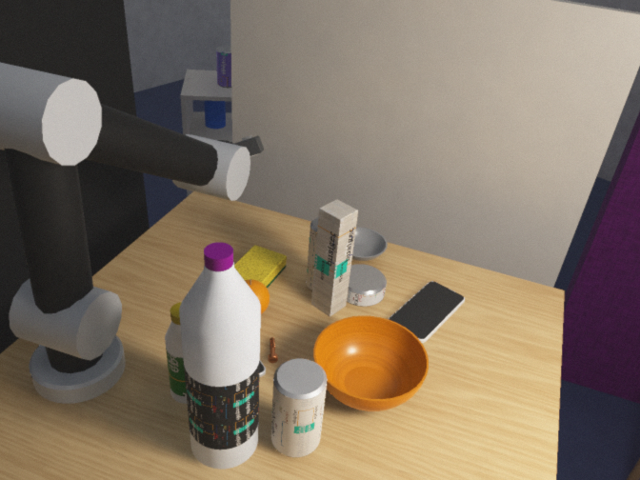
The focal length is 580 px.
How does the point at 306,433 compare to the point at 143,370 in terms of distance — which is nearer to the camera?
the point at 306,433

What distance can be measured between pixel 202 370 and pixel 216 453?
0.477 feet

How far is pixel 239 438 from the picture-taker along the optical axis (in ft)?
2.352

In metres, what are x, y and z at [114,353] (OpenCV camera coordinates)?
(-0.294, 0.163, 0.841)

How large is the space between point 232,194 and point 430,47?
0.502 metres

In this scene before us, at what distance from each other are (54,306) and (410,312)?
0.556 m

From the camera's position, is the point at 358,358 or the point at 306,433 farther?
the point at 358,358

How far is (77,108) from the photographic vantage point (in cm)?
63.5

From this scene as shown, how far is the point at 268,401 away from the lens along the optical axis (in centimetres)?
83.3

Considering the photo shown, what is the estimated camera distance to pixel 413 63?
1172 mm

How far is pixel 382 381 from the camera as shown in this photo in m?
0.873

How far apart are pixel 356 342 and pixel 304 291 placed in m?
0.169

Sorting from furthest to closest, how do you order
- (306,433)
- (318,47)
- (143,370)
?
(318,47) → (143,370) → (306,433)

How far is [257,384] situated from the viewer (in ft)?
2.301

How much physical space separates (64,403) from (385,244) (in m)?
0.619

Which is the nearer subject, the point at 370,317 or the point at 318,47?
the point at 370,317

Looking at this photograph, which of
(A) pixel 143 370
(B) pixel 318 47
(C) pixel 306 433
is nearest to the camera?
(C) pixel 306 433

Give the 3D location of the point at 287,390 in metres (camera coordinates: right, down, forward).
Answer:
(-0.039, 0.180, 0.697)

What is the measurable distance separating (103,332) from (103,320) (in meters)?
0.019

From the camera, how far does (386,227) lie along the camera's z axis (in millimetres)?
1400

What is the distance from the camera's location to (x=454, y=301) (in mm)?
1033

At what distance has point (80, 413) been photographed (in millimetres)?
796

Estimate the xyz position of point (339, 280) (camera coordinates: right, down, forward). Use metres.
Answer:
(0.032, 0.067, 0.956)
